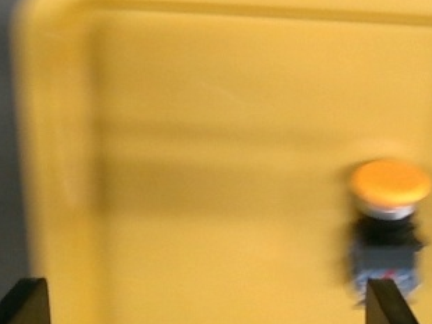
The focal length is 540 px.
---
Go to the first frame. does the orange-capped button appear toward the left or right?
right

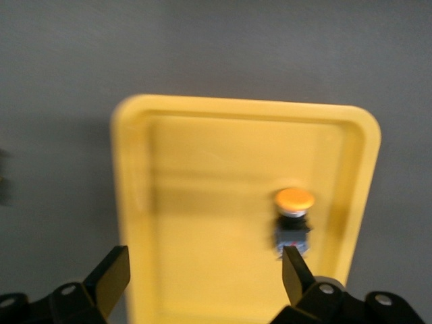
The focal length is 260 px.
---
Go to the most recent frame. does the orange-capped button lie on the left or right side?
right

